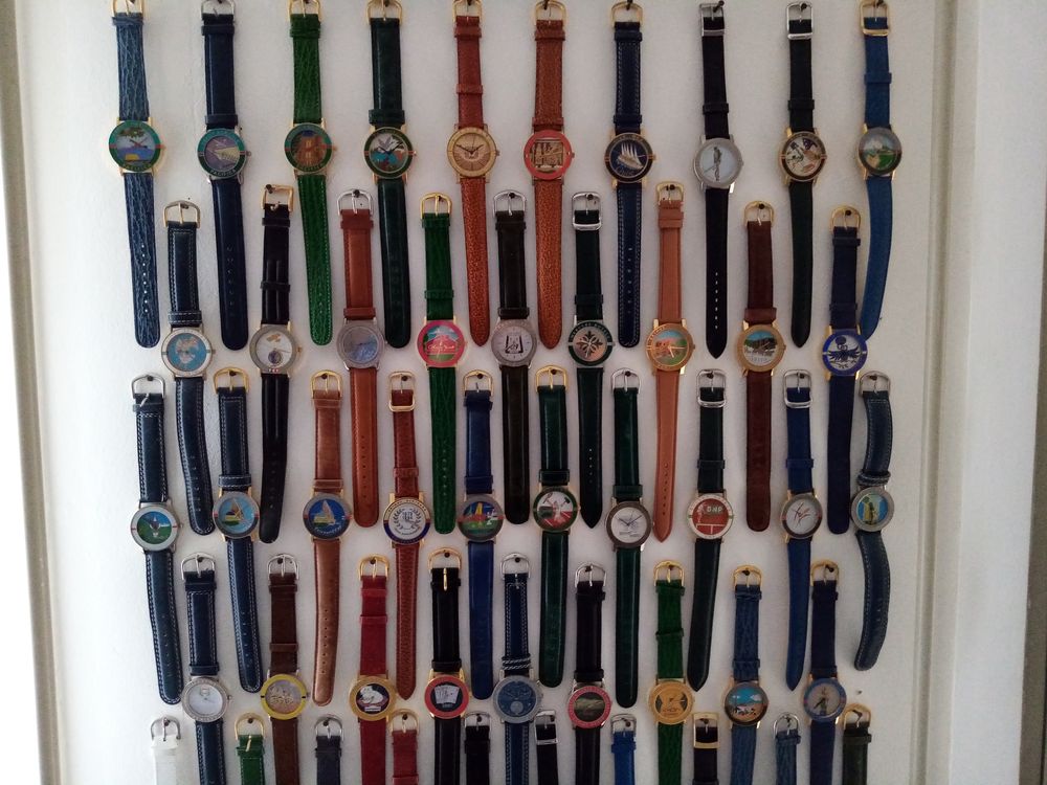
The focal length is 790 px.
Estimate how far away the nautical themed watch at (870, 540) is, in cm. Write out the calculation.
Edge pixels: (872, 372), (872, 668)
Real size ≈ 22.0 cm
Apparent size = 668 - 372 = 296 px
Depth = focal length * real size / apparent size = 790 * 22.0 / 296 = 58.7 cm
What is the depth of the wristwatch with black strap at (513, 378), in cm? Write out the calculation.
Edge pixels: (513, 191), (511, 522)
Real size ≈ 23.8 cm
Apparent size = sqrt((513 - 511)^2 + (522 - 191)^2) = 331 px
Depth = focal length * real size / apparent size = 790 * 23.8 / 331 = 56.8 cm
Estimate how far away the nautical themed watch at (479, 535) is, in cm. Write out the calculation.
Edge pixels: (481, 371), (479, 700)
Real size ≈ 23.8 cm
Apparent size = sqrt((481 - 479)^2 + (700 - 371)^2) = 329 px
Depth = focal length * real size / apparent size = 790 * 23.8 / 329 = 57.1 cm
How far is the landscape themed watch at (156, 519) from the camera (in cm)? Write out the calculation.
Edge pixels: (148, 375), (160, 698)
Real size ≈ 23.2 cm
Apparent size = sqrt((160 - 148)^2 + (698 - 375)^2) = 323 px
Depth = focal length * real size / apparent size = 790 * 23.2 / 323 = 56.7 cm
